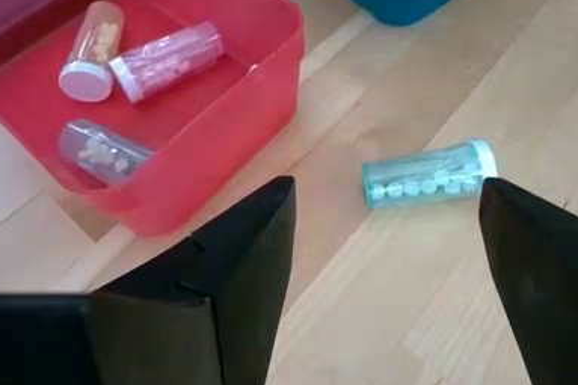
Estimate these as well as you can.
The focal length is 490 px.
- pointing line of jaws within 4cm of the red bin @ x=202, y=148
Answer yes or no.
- No.
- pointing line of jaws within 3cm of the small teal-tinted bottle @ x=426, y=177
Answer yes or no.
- No.
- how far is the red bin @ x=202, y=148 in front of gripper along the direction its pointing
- Around 9.9cm to go.
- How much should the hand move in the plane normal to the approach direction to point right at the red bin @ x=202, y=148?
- It's 7.1cm to the left and 2.7cm down.
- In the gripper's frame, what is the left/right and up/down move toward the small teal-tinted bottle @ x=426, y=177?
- Shift 3.1cm to the right and 5.2cm down.
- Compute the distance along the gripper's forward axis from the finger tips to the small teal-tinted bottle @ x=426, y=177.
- Roughly 12.1cm ahead of the tips.
